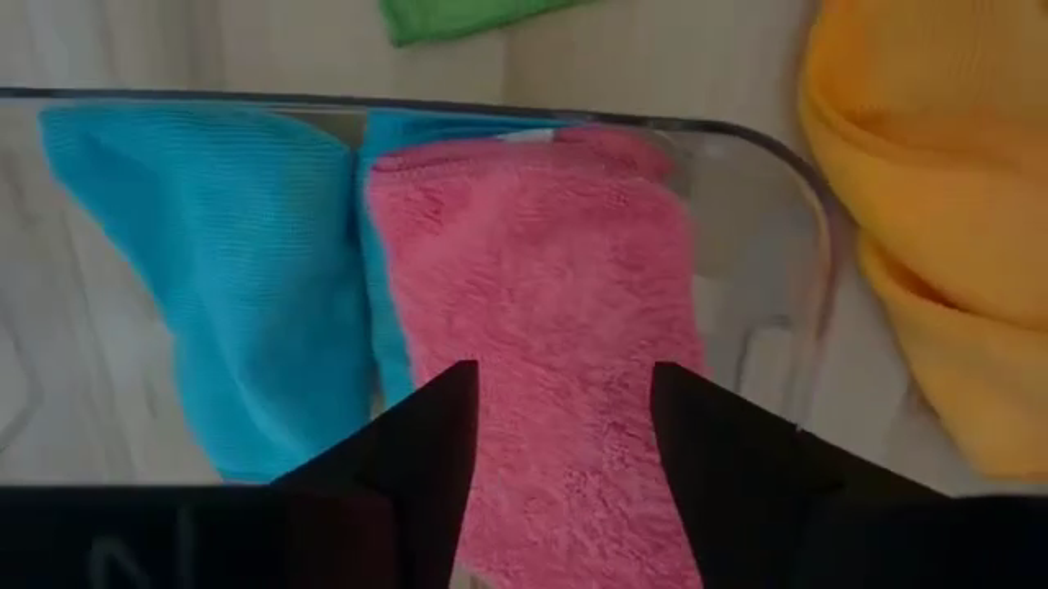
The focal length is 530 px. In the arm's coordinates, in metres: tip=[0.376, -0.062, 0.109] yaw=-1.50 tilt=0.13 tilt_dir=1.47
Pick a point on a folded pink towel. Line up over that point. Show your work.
Folded pink towel: pixel (549, 311)
Spot straight below the gripper: (582, 335)
Offset right in the picture: about -0.010 m
Offset up in the picture: about 0.005 m
Picture right, in the arm's axes = (cos(yaw), sin(yaw)) = (cos(-1.50), sin(-1.50)) = (0.071, -0.997)
Picture up, in the arm's axes = (-sin(yaw), cos(yaw)) = (0.997, 0.071)
Move = offset right * picture right + offset up * picture up = -0.010 * (0.071, -0.997) + 0.005 * (0.997, 0.071) = (0.004, 0.010) m
New position = tip + move = (0.376, -0.062) + (0.004, 0.010) = (0.380, -0.052) m
Length of the move = sqrt(0.004^2 + 0.010^2) = 0.011 m
Already lined up (within 0.02 m)? 0.011 < 0.02, so yes
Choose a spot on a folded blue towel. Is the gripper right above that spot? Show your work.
Folded blue towel: pixel (215, 246)
Spot straight below the gripper: (582, 335)
Offset right in the picture: about -0.122 m
Offset up in the picture: about 0.015 m
Picture right, in the arm's axes = (cos(yaw), sin(yaw)) = (cos(-1.50), sin(-1.50)) = (0.071, -0.997)
Picture up, in the arm's axes = (-sin(yaw), cos(yaw)) = (0.997, 0.071)
Move = offset right * picture right + offset up * picture up = -0.122 * (0.071, -0.997) + 0.015 * (0.997, 0.071) = (0.006, 0.123) m
New position = tip + move = (0.376, -0.062) + (0.006, 0.123) = (0.382, 0.061) m
Length of the move = sqrt(0.006^2 + 0.123^2) = 0.123 m
Lined up (within 0.02 m)? 0.123 >= 0.02, so no
